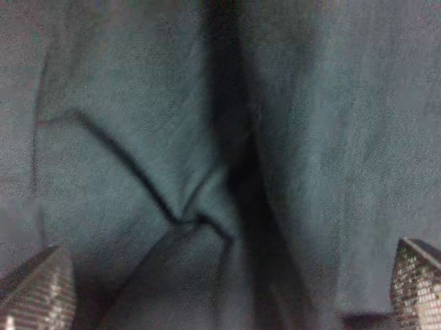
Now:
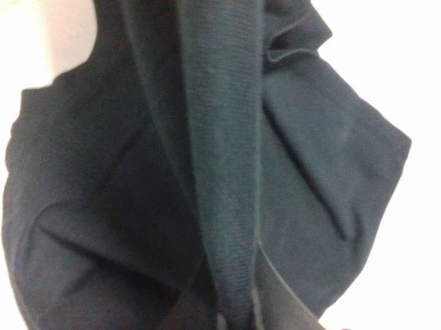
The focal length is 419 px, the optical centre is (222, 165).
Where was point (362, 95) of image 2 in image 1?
out of view
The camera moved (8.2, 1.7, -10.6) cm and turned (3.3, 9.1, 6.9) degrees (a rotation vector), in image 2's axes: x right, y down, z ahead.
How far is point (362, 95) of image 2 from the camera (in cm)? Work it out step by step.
Same point in image 1: out of view, so can't triangulate
Estimated depth ≈ 37.5 cm
